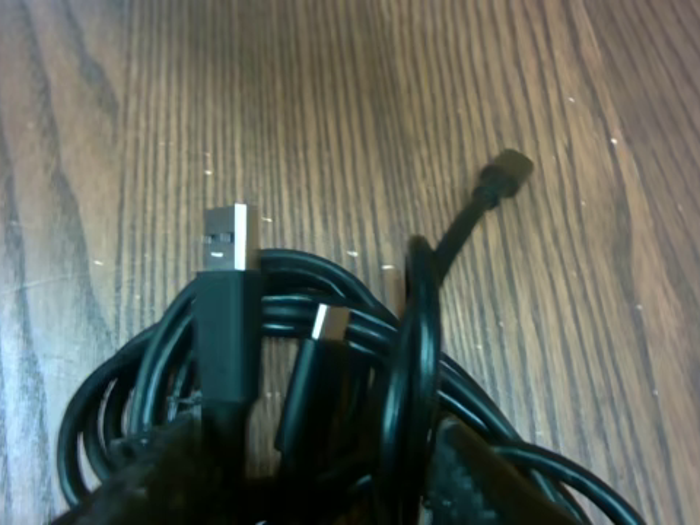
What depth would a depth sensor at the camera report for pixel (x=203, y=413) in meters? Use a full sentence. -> Measured from the camera, pixel (x=203, y=413) is 0.089 meters away.
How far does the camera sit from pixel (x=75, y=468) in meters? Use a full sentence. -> The photo places pixel (x=75, y=468) at a depth of 0.115 meters.
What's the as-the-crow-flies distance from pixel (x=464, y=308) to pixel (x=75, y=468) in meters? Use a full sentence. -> Between pixel (x=464, y=308) and pixel (x=75, y=468), the distance is 0.111 meters.
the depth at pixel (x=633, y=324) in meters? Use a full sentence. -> The depth of pixel (x=633, y=324) is 0.140 meters.
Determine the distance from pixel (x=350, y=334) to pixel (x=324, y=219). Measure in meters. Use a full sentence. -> A straight line from pixel (x=350, y=334) to pixel (x=324, y=219) would be 0.042 meters long.
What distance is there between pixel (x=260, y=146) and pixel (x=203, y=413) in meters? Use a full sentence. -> A string stretched from pixel (x=260, y=146) to pixel (x=203, y=413) would measure 0.089 meters.
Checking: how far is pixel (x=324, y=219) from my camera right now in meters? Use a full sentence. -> The distance between the lens and pixel (x=324, y=219) is 0.143 meters.
